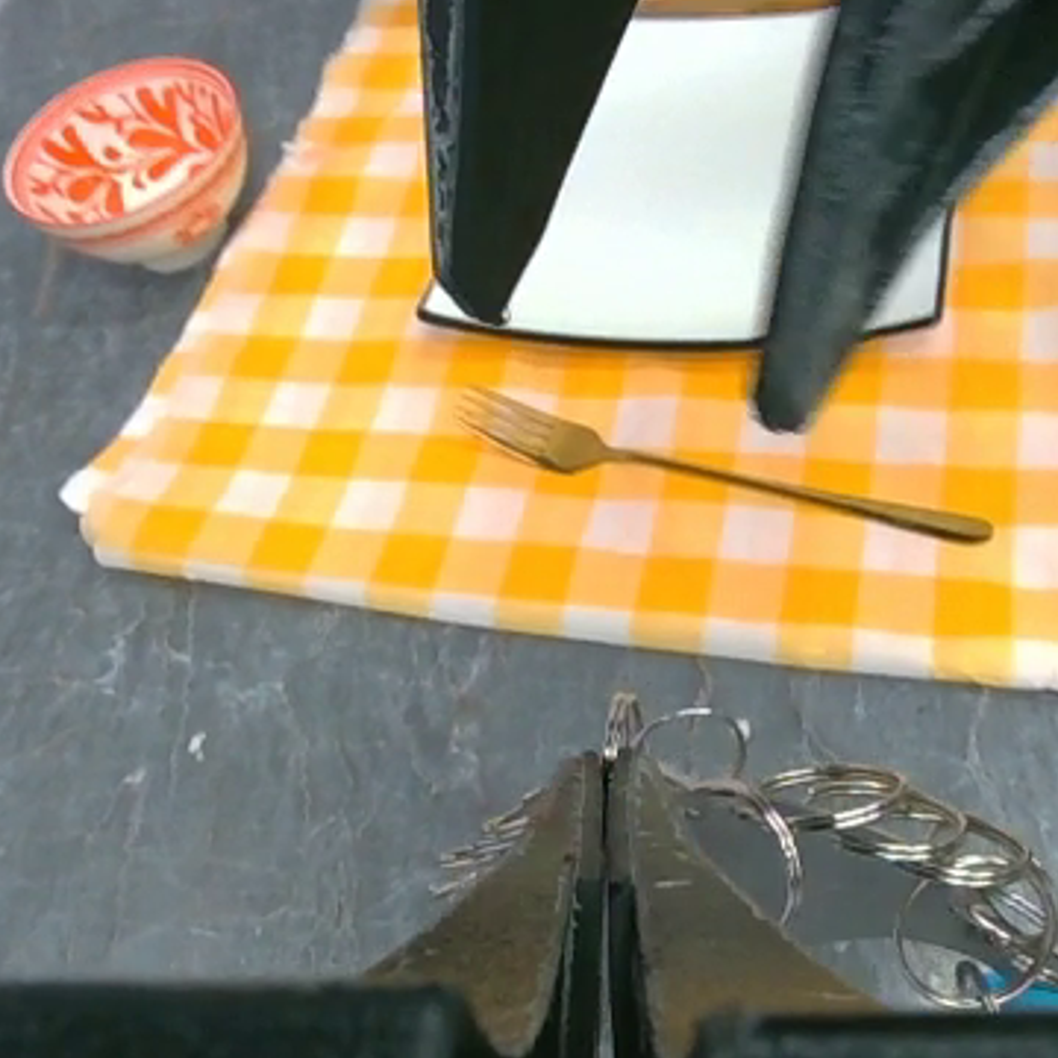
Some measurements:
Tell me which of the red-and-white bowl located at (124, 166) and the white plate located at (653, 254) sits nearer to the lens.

The white plate.

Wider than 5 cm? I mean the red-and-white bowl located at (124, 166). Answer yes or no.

Yes.

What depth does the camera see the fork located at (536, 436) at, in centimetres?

46.4 cm.

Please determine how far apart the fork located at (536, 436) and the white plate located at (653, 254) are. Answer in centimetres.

9.8 cm.

